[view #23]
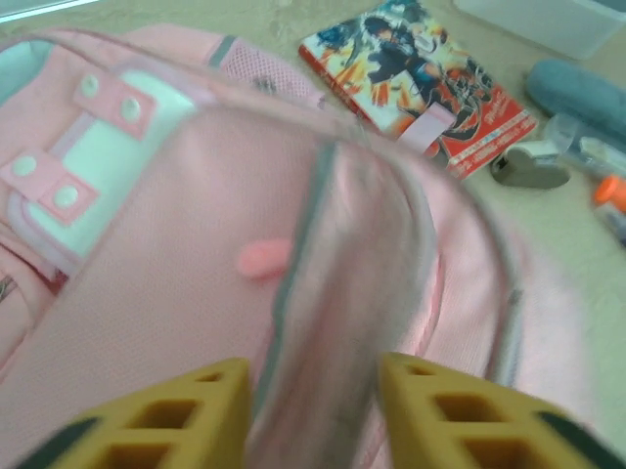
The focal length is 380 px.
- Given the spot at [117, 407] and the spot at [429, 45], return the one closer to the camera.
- The spot at [117, 407]
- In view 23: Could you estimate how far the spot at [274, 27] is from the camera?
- 16 inches
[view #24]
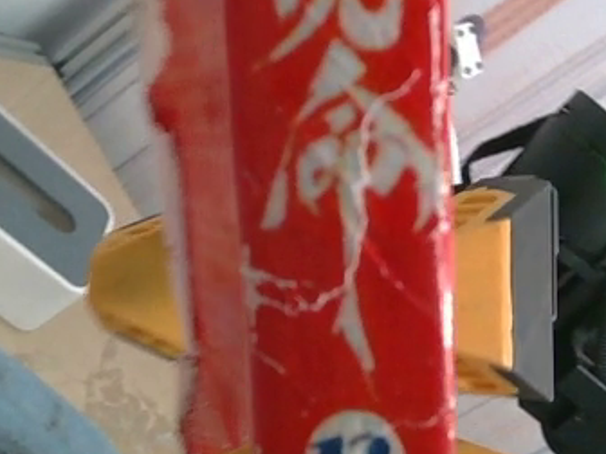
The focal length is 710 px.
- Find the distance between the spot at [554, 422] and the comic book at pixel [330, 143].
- 11 inches
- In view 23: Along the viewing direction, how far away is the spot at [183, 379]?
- 3 inches
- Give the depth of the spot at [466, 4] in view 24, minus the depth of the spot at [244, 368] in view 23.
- 25 inches
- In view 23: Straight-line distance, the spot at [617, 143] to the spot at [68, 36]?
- 19 inches
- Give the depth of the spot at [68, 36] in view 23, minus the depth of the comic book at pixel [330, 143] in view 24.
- 8 inches
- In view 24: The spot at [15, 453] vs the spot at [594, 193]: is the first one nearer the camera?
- No
